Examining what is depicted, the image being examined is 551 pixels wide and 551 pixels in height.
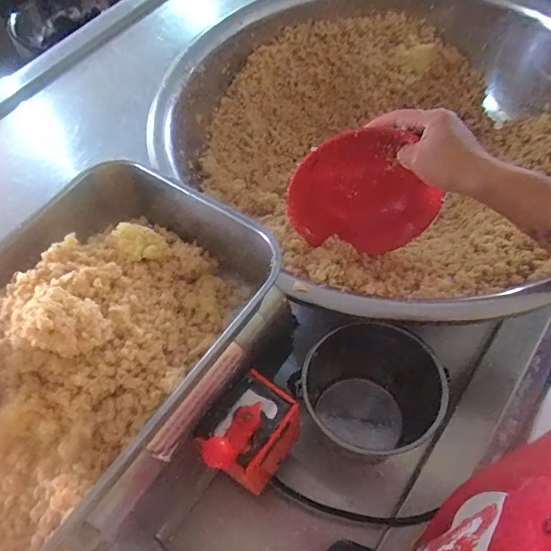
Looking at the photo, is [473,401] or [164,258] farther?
[473,401]

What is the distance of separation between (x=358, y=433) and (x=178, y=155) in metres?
0.423

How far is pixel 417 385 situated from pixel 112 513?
1.245 feet

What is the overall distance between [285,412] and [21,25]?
2.611m

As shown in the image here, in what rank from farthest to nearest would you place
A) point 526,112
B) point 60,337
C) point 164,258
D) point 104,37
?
point 104,37 → point 526,112 → point 164,258 → point 60,337

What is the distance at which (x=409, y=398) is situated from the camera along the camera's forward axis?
0.576 meters

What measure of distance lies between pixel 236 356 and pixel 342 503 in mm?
286

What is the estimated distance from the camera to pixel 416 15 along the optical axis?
0.804 meters

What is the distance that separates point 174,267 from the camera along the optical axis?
386mm

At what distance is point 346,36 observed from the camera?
0.804 meters

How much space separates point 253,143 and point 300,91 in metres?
0.131

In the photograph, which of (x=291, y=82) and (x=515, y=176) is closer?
(x=515, y=176)

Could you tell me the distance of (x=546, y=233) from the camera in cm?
44.1

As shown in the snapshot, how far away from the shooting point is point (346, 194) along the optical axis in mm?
584

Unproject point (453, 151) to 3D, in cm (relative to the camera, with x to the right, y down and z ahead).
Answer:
(17.2, -11.9, 47.0)

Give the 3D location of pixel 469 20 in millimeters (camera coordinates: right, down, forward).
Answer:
(305, -402, 779)

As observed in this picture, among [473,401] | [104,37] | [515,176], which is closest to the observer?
[515,176]

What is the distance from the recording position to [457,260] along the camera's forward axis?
56.8cm

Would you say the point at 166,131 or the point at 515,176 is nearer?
the point at 515,176

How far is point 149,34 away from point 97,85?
0.249m

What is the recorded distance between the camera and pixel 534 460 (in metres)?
0.331

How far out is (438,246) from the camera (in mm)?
621

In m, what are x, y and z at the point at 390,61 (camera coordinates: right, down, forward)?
(0.180, -0.338, 0.770)
